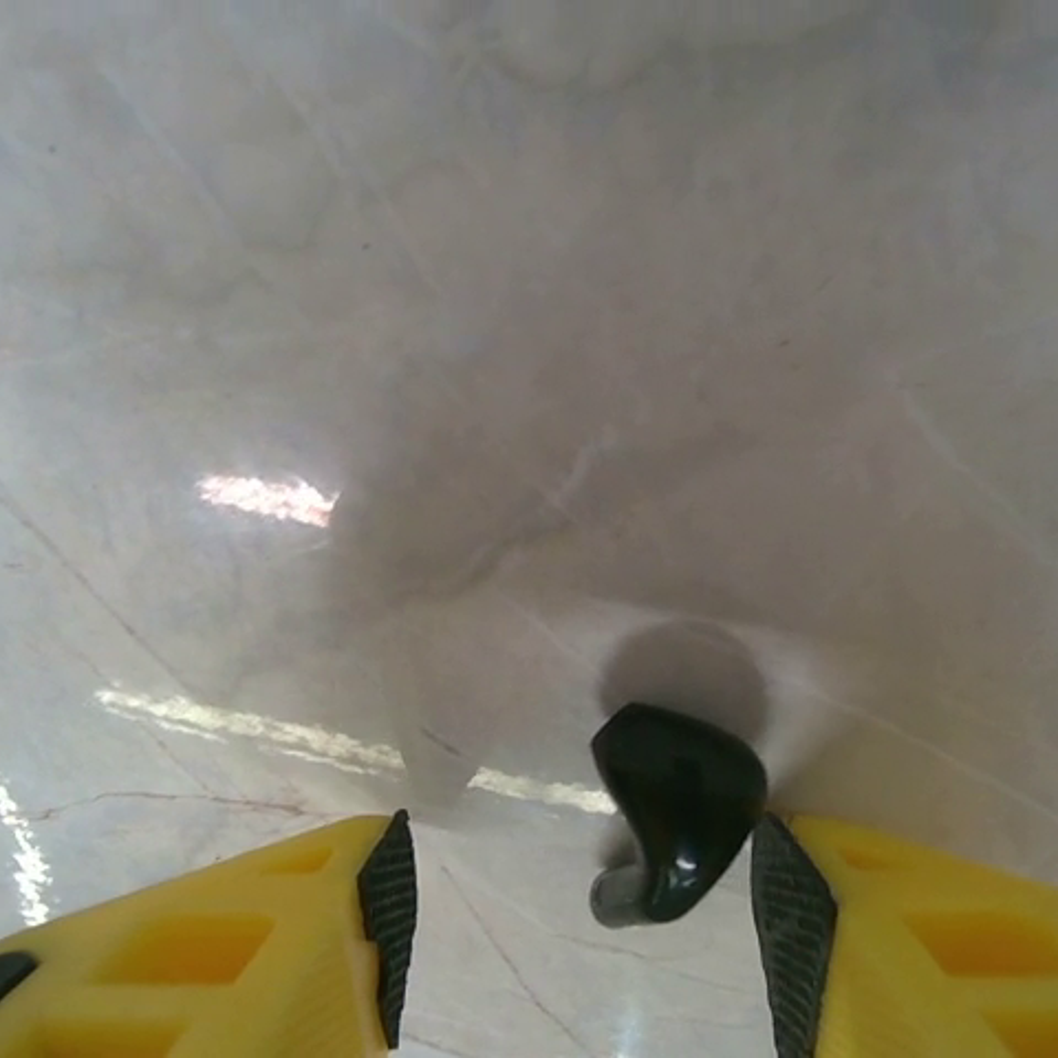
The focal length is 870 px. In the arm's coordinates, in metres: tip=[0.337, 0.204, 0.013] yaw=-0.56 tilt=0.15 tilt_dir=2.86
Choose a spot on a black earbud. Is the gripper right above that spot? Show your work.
Black earbud: pixel (671, 805)
Spot straight below the gripper: (588, 838)
Offset right in the picture: about 0.010 m
Offset up in the picture: about 0.013 m
Picture right, in the arm's axes = (cos(yaw), sin(yaw)) = (cos(-0.56), sin(-0.56)) = (0.847, -0.531)
Picture up, in the arm's axes = (-sin(yaw), cos(yaw)) = (0.531, 0.847)
Move = offset right * picture right + offset up * picture up = 0.010 * (0.847, -0.531) + 0.013 * (0.531, 0.847) = (0.015, 0.006) m
New position = tip + move = (0.337, 0.204) + (0.015, 0.006) = (0.352, 0.210) m
Length of the move = sqrt(0.015^2 + 0.006^2) = 0.016 m
Lined up (within 0.02 m)? 0.016 < 0.02, so yes
